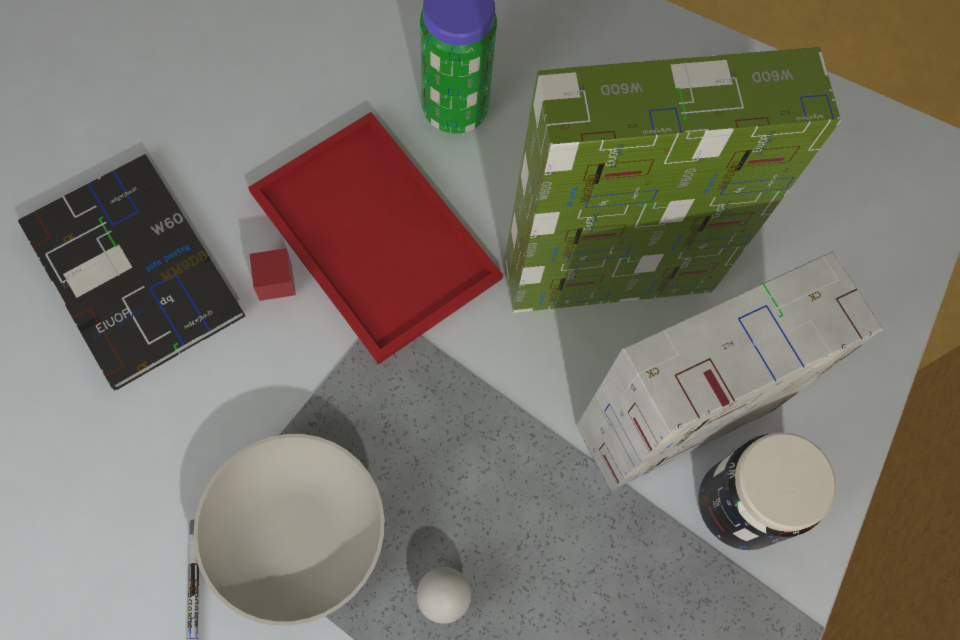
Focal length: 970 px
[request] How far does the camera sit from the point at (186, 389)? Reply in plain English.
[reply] The depth is 33 inches.
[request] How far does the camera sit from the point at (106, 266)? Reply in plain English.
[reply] The depth is 33 inches.
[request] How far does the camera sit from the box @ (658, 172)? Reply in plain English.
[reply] The depth is 25 inches.
